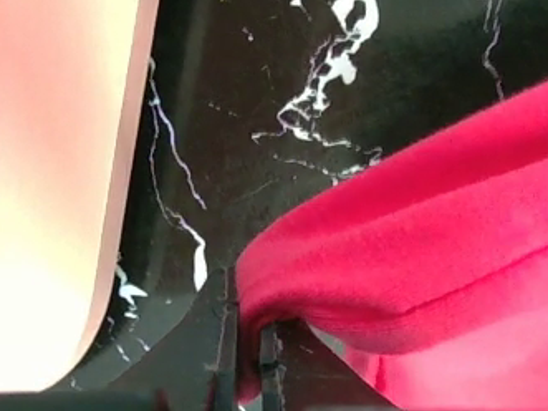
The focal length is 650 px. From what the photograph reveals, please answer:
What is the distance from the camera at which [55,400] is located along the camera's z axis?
3.5 cm

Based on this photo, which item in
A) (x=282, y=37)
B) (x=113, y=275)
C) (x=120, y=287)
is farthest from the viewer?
(x=120, y=287)

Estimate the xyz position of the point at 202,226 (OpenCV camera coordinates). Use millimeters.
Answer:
(-29, 9, 267)

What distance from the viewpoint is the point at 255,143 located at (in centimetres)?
25.4

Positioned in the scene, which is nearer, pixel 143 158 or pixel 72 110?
pixel 72 110

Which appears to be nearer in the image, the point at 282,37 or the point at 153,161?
the point at 282,37

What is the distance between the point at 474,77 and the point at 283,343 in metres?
0.153

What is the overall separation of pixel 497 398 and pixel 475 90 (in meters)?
0.102

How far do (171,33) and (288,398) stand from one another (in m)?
0.206

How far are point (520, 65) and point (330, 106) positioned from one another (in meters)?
0.067

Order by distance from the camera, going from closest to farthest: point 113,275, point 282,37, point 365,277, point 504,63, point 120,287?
point 365,277 → point 504,63 → point 282,37 → point 113,275 → point 120,287

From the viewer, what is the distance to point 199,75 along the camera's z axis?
25.8 cm

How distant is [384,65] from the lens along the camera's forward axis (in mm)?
233

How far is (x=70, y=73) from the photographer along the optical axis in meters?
0.245

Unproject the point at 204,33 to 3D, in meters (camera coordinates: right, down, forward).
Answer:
(-0.028, -0.068, 0.255)

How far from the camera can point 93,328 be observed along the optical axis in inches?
10.52

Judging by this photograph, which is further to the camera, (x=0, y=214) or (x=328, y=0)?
(x=0, y=214)

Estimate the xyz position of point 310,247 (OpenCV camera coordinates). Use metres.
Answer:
(0.007, 0.008, 0.125)

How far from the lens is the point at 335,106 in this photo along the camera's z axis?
0.241 meters

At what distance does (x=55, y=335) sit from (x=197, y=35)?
0.136m

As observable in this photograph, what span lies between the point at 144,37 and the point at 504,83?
0.423 feet

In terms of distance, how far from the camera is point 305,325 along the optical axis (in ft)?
0.368

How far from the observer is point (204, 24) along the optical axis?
25.4 centimetres
